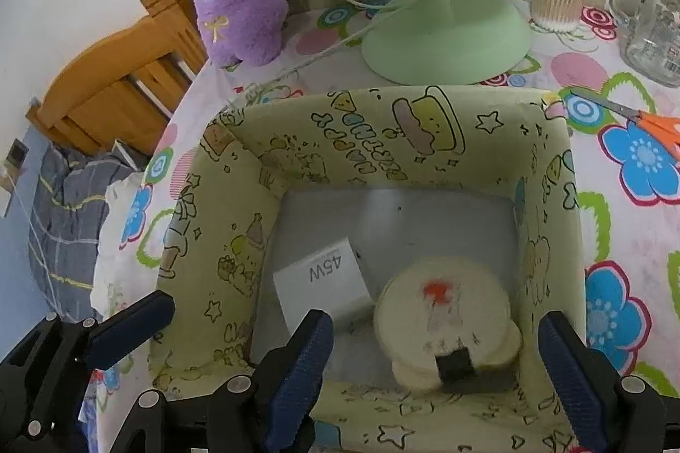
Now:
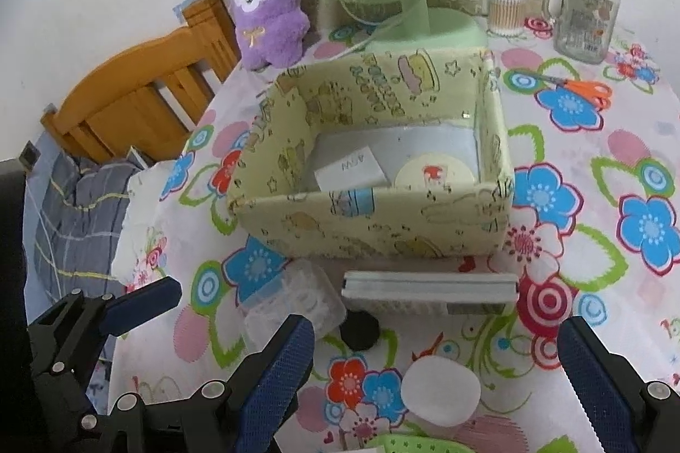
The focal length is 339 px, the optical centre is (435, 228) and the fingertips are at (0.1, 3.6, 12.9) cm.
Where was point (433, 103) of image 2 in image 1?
[453, 168]
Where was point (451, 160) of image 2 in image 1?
[472, 269]
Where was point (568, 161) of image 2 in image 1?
[639, 259]
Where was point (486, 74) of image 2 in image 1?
[554, 150]
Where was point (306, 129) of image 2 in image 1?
[263, 195]
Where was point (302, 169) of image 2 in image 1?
[261, 257]
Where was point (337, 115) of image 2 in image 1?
[305, 174]
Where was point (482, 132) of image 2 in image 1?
[533, 246]
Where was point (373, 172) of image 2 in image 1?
[353, 290]
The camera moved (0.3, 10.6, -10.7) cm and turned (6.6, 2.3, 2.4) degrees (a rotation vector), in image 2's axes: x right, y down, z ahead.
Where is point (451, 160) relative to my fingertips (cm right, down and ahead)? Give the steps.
Match in image 1: (472, 269)
Lens distortion: small
Without the rotation = (472, 269) rotated by (-6.6, -2.3, -2.4) degrees = (461, 308)
Parallax in y = 308 − 160 = 148 px
Pixels from centre = 308 − 228 = 80 px
Depth = (focal length × move down − pixels from centre × move ahead) / parallax = (339 × 10.6 − 80 × (-10.7)) / 148 = (3593.4 − (-856)) / 148 = 4449.4 / 148 = 30.1 cm
Right of the camera = (x − centre x) × depth / focal length = (451 − 435) × 30.1 / 339 = 1.4 cm
Down from the camera = (y − centre y) × depth / focal length = (160 − 228) × 30.1 / 339 = -6.0 cm
From the fingertips = (right, down, depth) − fingertips = (1.4, -6.0, 30.1) − (0.1, 3.6, 12.9) = (1.3, -9.6, 17.2) cm
Is that point where the fingertips would close? no
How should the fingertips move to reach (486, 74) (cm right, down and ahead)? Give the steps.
Match in image 1: (554, 150)
Lens distortion: too large to triangulate
Depth by eye ≈ 24.7 cm
Right of the camera ≈ 4.1 cm
Down from the camera ≈ -12.2 cm
From the fingertips = (right, down, depth) − fingertips = (4.1, -12.2, 24.7) − (0.1, 3.6, 12.9) = (4.0, -15.8, 11.8) cm
Is that point where the fingertips would close? no
